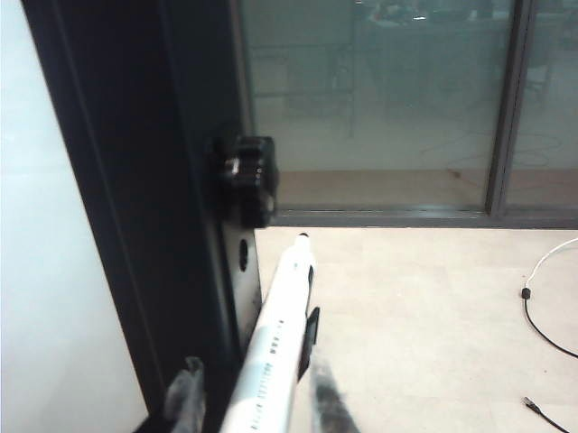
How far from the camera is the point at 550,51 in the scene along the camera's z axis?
58.55 inches

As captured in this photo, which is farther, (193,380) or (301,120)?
(301,120)

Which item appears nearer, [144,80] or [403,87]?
[144,80]

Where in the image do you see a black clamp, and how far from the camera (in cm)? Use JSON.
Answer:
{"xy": [246, 176], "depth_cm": 8.9}

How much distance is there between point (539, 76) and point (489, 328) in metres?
0.954

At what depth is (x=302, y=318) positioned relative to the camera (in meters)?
0.122

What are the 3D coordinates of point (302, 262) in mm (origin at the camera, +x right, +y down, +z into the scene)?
(3, 17, 148)

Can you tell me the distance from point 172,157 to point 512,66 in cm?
173.1

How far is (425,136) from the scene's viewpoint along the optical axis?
66.72 inches

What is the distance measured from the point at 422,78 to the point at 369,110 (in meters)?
0.228

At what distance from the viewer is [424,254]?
5.458 feet

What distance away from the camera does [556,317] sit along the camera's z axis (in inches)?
51.64

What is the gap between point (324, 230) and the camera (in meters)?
1.870

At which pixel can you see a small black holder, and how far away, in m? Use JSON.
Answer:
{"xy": [310, 336], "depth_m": 0.118}

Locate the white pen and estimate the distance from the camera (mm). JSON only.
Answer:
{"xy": [275, 334], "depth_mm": 111}

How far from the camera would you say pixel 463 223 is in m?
1.817

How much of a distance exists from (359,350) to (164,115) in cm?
123.5

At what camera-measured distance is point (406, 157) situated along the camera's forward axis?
174.2cm

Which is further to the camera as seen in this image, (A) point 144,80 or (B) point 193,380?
(B) point 193,380

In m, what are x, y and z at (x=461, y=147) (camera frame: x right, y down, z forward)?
(0.688, -0.280, 1.700)
